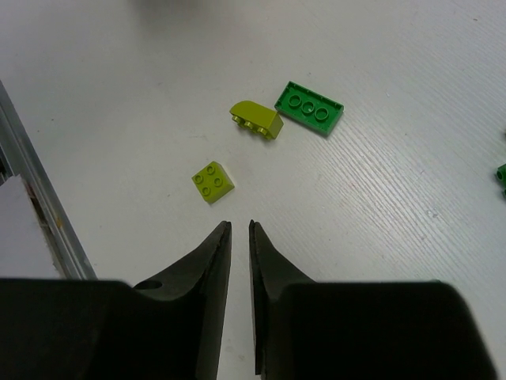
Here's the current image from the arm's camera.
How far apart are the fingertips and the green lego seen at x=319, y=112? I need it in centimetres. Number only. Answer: 20.6
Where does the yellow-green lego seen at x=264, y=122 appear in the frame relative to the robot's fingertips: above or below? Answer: above
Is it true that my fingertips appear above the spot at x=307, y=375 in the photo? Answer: yes
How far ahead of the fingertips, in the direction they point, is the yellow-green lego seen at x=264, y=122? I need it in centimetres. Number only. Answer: 16.6
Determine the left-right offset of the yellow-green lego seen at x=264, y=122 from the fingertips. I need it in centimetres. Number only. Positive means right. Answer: +1.6
